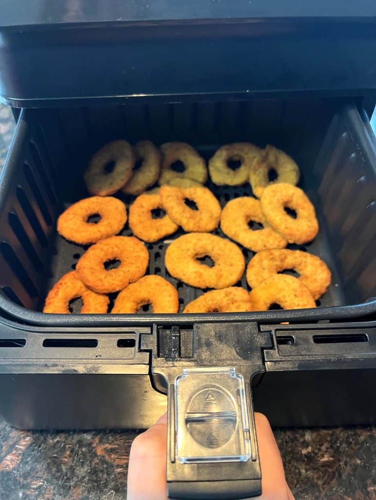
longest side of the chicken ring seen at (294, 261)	67 mm
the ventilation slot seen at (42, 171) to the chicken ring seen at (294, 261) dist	218 mm
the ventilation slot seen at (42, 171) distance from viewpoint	460 mm
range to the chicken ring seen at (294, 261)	466 mm
